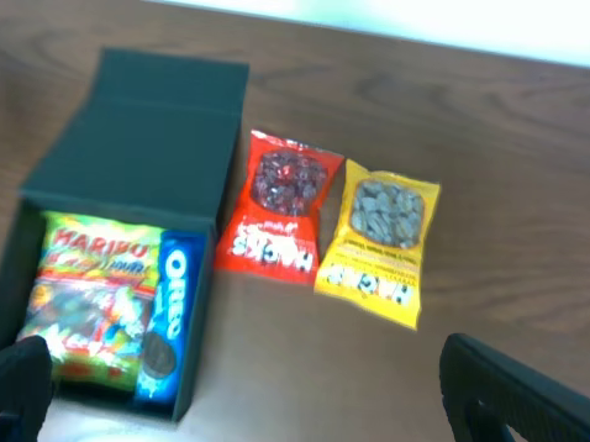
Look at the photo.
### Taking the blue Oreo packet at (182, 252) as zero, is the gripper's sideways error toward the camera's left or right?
right

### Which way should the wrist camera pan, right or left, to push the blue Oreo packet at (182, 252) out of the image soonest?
right

